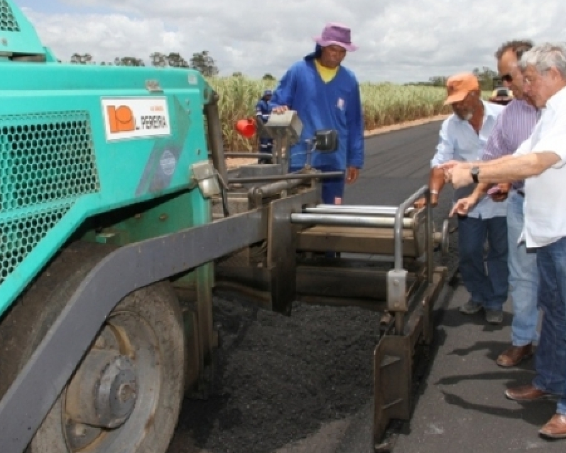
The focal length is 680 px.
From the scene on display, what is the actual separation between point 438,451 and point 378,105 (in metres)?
27.4

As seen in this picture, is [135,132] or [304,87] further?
[304,87]

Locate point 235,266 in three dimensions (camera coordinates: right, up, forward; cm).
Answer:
(-26, -22, 370)

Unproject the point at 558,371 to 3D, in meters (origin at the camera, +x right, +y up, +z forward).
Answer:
(1.47, -0.78, 3.62)

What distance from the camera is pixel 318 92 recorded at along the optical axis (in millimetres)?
5381

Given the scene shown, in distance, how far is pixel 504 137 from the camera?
4.28m

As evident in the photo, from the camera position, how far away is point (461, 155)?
200 inches

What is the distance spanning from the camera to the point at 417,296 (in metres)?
3.85

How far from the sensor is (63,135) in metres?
2.07

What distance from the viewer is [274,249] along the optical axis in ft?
11.6

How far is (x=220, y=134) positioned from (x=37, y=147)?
1.19 meters

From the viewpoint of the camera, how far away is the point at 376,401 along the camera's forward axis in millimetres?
3042

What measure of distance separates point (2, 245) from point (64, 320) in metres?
0.29

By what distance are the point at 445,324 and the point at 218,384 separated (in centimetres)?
205

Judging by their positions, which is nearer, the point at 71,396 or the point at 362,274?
the point at 71,396

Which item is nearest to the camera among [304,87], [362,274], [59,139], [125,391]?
[59,139]

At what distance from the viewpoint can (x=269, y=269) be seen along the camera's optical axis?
358 cm

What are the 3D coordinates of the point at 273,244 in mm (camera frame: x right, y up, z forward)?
(-49, -94, 3524)

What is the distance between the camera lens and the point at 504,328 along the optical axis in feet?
16.0

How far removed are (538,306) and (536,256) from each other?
32 cm

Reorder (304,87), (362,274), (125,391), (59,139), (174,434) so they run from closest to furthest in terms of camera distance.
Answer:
(59,139)
(125,391)
(174,434)
(362,274)
(304,87)

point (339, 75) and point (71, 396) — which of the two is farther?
point (339, 75)

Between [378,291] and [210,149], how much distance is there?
1.55m
